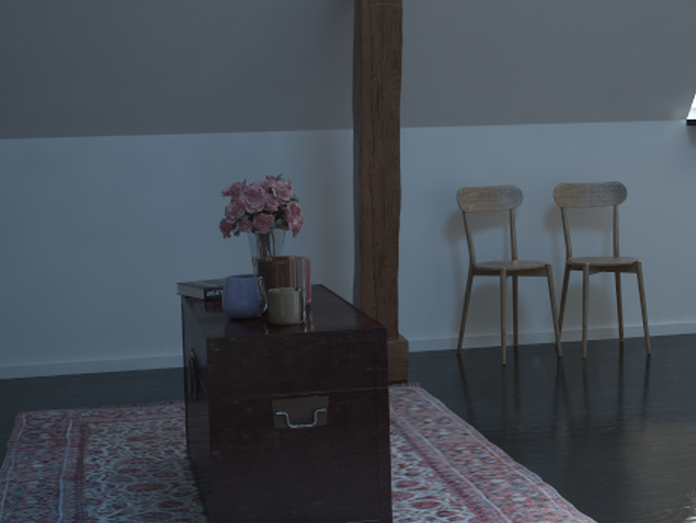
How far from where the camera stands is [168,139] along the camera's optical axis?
5445mm

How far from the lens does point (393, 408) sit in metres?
4.53

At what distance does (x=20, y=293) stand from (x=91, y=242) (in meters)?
0.34

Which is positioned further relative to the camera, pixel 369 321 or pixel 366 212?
pixel 366 212

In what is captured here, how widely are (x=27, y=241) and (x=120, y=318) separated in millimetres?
478

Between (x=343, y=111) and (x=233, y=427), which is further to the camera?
(x=343, y=111)

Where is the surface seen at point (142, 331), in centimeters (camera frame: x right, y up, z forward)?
(-83, -28, 550)

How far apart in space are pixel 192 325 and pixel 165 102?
1958 mm

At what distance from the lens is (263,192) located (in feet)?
12.1

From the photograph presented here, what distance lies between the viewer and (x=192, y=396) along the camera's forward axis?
3.68 m

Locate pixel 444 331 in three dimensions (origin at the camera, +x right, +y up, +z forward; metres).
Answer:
(0.41, -0.30, 5.74)

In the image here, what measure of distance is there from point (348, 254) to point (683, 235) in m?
1.52

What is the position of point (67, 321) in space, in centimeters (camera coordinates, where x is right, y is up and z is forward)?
(-112, -24, 544)

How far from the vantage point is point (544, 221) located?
18.9ft

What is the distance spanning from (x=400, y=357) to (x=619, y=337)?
1209mm

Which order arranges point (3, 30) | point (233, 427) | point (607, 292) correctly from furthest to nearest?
point (607, 292) > point (3, 30) > point (233, 427)

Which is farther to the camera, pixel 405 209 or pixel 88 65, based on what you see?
pixel 405 209

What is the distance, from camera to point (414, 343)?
18.7 ft

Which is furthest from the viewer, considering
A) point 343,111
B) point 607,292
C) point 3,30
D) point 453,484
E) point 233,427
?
point 607,292

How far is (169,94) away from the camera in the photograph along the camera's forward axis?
5.30 meters

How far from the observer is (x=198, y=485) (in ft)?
11.7

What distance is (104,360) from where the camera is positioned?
547 centimetres

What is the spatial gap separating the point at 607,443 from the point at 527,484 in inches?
21.0
